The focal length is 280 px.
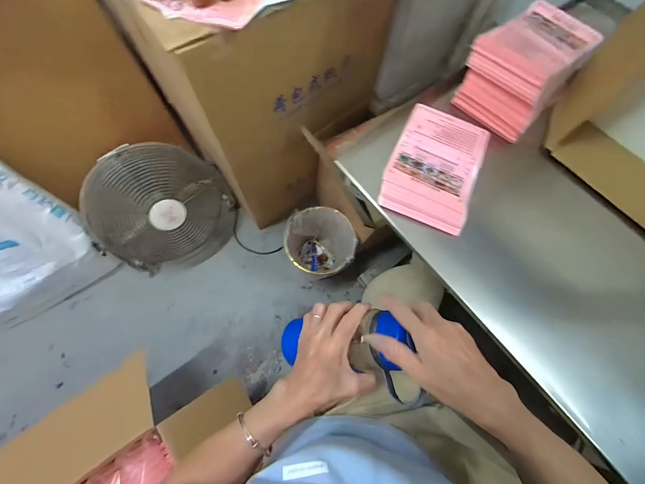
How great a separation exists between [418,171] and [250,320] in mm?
817

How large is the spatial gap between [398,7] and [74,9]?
774 mm

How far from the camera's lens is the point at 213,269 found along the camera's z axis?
3.530 ft

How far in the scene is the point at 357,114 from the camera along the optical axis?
88.3 centimetres

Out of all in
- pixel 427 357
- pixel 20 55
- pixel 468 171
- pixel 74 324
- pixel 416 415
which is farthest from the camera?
pixel 74 324

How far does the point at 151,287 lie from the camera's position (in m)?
1.050

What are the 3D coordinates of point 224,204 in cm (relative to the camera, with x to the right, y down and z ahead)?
(-39.8, -15.3, 114.8)

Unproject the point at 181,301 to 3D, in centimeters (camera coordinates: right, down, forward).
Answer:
(-53.8, 22.6, 107.4)

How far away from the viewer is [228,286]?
107.2cm

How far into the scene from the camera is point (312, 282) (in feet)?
3.571

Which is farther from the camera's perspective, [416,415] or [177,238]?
[177,238]

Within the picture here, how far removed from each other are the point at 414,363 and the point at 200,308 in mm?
969

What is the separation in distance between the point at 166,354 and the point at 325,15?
114.5 centimetres

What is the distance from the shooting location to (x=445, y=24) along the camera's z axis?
2.449 ft

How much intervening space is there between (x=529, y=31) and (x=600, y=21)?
0.254 metres

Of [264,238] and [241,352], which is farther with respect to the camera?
[264,238]

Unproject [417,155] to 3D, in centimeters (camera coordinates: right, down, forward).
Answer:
(14.3, -13.1, 42.8)

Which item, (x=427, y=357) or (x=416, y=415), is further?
(x=416, y=415)

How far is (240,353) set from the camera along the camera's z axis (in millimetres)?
973

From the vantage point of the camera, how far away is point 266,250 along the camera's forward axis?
3.545 ft

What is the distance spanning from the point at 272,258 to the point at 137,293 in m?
0.509

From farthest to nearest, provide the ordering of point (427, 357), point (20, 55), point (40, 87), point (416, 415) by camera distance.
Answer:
1. point (40, 87)
2. point (20, 55)
3. point (416, 415)
4. point (427, 357)

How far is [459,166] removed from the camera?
0.433 meters
